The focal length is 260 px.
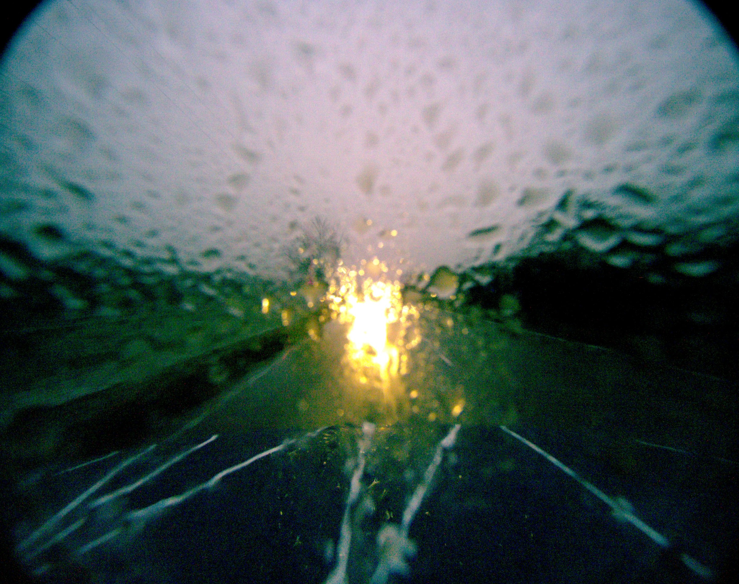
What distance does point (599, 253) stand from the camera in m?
12.1

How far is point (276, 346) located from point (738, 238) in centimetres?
1764

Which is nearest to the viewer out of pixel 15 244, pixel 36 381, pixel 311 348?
pixel 311 348

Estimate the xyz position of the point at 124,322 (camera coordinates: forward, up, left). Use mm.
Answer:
(48427, -5150, 45992)

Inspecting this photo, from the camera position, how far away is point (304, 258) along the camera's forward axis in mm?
29430

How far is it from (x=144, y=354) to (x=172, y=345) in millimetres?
3887

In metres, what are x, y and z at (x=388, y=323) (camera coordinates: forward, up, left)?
(13.49, -1.48, -0.92)

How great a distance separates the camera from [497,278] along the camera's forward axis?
76.7ft

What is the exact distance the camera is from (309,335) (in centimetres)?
1077

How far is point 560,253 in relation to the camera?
47.3ft

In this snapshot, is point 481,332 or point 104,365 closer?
point 481,332

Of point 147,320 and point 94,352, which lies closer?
point 94,352

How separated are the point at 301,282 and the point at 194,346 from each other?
12592 millimetres

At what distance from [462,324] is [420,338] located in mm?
4092

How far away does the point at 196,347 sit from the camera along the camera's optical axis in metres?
25.2

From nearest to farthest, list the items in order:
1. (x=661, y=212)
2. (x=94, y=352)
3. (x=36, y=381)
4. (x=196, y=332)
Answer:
(x=661, y=212)
(x=36, y=381)
(x=94, y=352)
(x=196, y=332)

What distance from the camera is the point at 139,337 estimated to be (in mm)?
32145

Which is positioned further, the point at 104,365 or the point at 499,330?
the point at 104,365

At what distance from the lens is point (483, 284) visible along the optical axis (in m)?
23.9

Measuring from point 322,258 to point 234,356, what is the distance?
26331mm

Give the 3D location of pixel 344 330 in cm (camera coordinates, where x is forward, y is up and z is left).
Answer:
(1139, -156, 116)

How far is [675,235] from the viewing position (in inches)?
417

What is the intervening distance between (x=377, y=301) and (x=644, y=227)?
1492 cm
